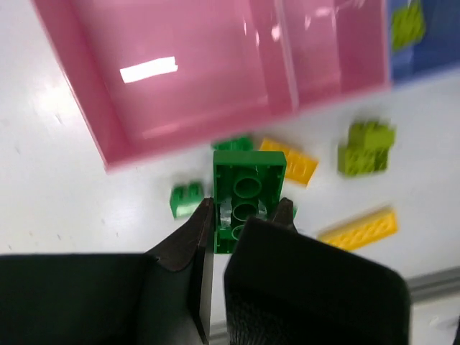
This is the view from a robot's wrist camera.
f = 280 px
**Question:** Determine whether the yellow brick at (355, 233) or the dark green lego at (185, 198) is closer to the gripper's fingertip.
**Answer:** dark green lego

